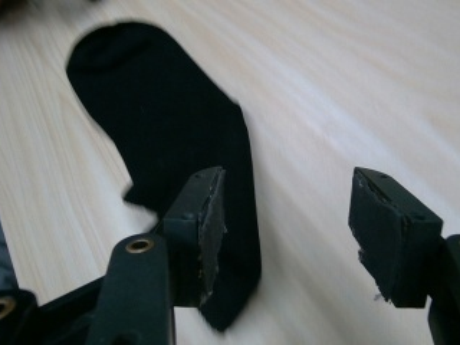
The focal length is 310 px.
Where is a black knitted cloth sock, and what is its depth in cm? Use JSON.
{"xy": [171, 122], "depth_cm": 20.6}
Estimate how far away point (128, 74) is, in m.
0.231
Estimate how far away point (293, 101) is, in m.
0.198
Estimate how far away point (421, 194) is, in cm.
16.0
